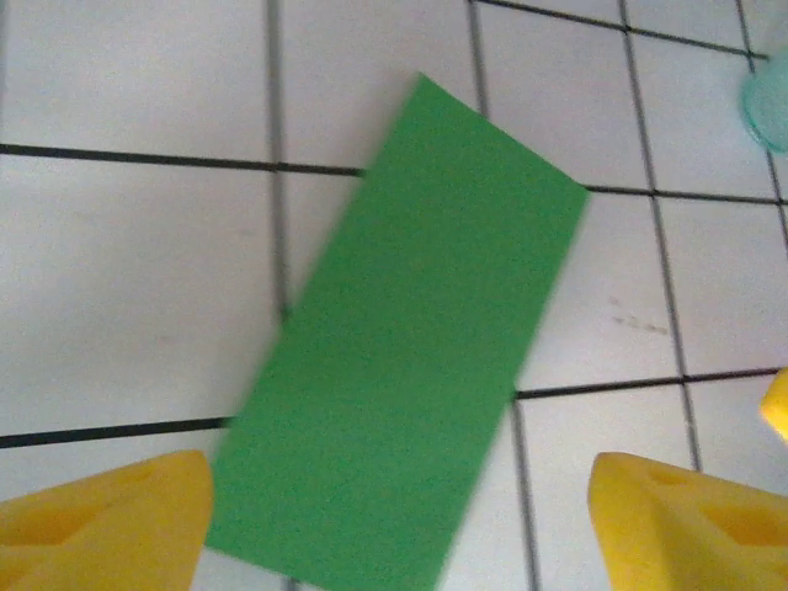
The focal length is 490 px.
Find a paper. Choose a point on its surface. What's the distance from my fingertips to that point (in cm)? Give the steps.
Where the fingertips would meet: pixel (399, 475), depth ≈ 9.4 cm
Paper: pixel (406, 346), depth ≈ 19.8 cm
Forward = object depth - fingertip depth = 19.8 - 9.4 = 10.4 cm
Right of the fingertips ≈ 0.5 cm
Down from the fingertips ≈ -1.5 cm
Total distance = √(forward² + right² + down²) = √(10.4² + 0.5² + (-1.5)²) = 10.5 cm
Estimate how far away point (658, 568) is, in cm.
7.1
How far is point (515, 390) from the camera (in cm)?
21.5
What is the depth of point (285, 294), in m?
0.192
